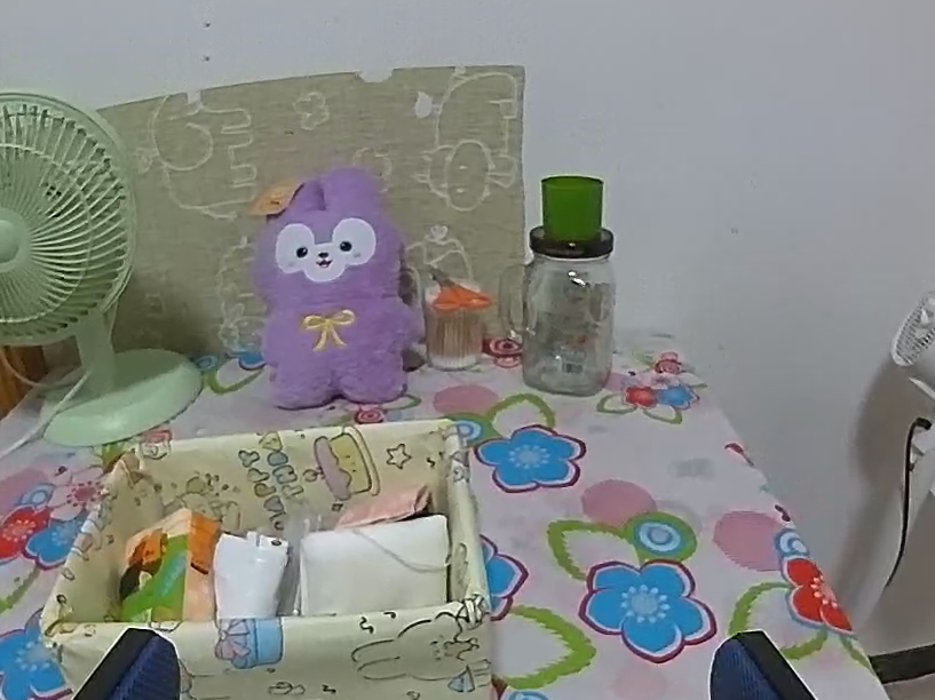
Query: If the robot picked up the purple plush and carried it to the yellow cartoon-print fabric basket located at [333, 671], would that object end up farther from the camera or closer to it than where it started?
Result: closer
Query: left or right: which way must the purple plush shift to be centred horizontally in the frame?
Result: right
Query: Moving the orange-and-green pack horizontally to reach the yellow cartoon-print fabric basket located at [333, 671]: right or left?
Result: right
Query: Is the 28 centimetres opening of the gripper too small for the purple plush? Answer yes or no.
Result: no
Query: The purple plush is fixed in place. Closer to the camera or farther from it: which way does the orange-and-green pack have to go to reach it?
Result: farther
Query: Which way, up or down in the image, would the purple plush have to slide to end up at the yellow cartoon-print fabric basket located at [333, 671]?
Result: down
